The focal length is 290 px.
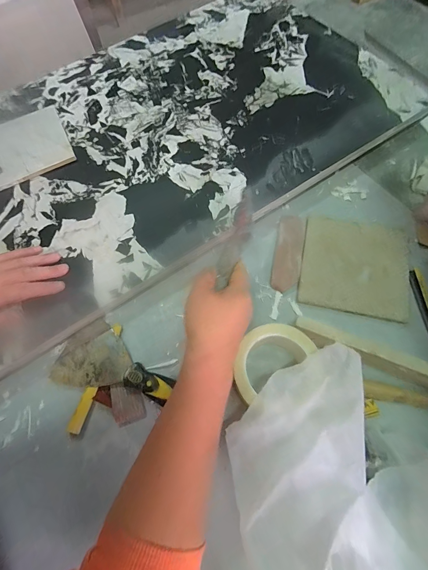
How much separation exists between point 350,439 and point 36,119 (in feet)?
2.349

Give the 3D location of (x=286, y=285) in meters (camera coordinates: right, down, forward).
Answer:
(0.107, 0.000, 0.433)

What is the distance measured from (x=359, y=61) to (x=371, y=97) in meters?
0.099

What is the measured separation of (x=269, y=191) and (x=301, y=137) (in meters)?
0.124

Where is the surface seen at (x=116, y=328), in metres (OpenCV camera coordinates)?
(-0.140, 0.063, 0.420)

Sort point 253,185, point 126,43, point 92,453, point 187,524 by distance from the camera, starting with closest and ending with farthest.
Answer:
point 187,524, point 92,453, point 253,185, point 126,43

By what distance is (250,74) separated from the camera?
1.870 ft

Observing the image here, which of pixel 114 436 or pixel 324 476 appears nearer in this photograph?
pixel 324 476

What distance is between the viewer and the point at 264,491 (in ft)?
0.934

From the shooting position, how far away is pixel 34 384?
0.402 m

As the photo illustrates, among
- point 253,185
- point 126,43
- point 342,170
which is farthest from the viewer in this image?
point 126,43

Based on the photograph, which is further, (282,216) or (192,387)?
(282,216)

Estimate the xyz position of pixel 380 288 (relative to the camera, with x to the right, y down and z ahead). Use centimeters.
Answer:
(23.4, 0.5, 41.2)

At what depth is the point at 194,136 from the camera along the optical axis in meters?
0.517

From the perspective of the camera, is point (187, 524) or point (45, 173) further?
point (45, 173)

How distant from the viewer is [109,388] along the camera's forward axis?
1.285 feet

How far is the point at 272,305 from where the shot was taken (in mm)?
428

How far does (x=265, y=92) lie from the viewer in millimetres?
550

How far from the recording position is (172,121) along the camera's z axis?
53.7 cm

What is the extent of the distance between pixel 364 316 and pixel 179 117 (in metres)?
0.464

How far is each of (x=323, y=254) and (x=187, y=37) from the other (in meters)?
0.571

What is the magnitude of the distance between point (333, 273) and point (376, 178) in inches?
8.37

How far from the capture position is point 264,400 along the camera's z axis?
1.036 feet
